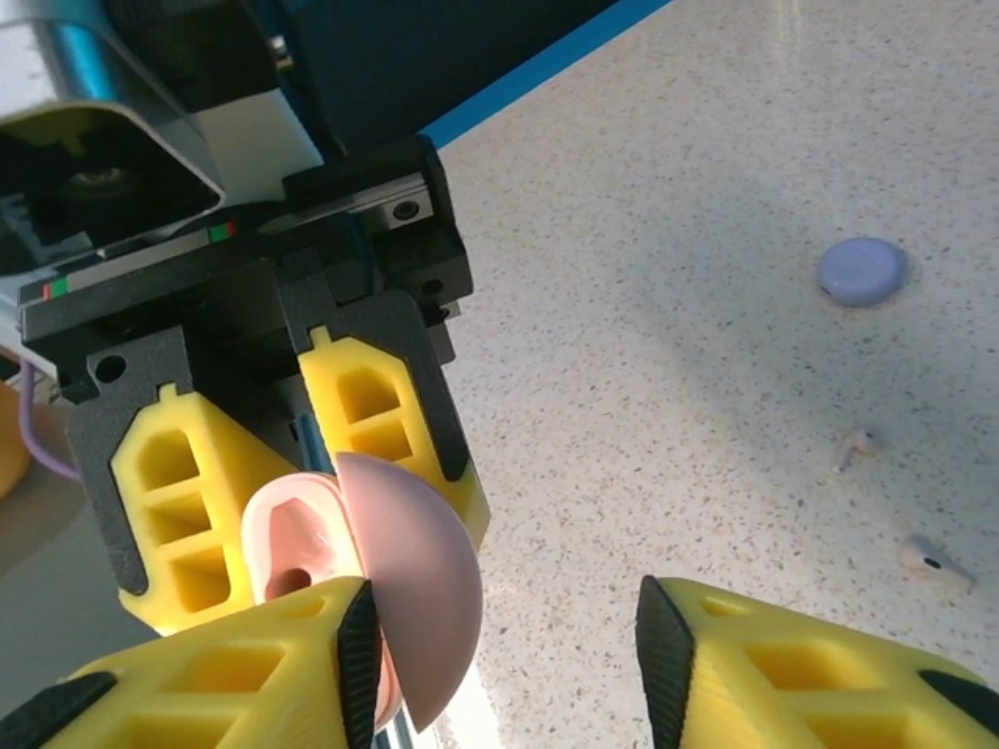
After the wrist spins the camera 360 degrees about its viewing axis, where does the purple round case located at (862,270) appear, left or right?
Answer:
right
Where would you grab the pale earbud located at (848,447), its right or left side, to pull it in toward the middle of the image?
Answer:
left
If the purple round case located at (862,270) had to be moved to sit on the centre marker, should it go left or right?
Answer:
left
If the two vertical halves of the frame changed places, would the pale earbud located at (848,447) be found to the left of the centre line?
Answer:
yes
